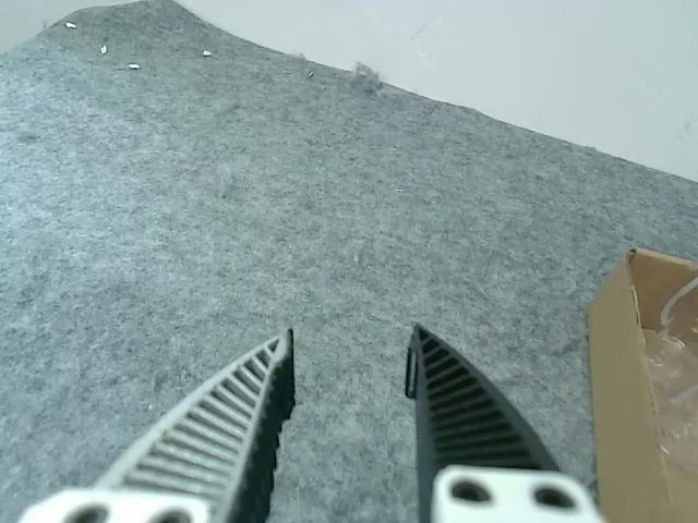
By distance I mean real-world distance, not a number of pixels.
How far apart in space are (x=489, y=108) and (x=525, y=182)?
10.2 cm

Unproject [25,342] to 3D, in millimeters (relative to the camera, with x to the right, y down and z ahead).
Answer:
(-162, 39, 248)

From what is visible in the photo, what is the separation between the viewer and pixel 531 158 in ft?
1.354

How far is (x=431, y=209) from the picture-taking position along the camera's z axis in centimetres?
35.2

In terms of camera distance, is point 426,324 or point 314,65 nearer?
point 426,324

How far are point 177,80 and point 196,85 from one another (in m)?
0.020

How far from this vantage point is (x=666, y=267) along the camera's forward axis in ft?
0.844

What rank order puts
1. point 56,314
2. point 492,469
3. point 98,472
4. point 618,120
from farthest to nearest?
point 618,120, point 56,314, point 98,472, point 492,469

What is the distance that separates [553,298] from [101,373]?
25.8 cm

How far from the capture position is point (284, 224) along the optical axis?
0.326 metres

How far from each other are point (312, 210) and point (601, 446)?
217 mm

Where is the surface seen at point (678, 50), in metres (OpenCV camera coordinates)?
(0.246, -0.159, 0.364)

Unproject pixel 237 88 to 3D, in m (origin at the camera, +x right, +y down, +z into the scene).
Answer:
(-0.099, -0.157, 0.441)

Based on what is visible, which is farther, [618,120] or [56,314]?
[618,120]

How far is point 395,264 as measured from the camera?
311 mm

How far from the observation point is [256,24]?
496mm

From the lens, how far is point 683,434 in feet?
0.807

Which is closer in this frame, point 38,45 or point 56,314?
point 56,314

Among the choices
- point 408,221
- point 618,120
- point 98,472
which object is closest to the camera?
point 98,472

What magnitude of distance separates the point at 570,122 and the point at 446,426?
0.410 metres

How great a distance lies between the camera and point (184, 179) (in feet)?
1.141

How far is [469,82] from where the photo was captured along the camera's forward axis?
17.49 inches

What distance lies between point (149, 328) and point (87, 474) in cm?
7.6
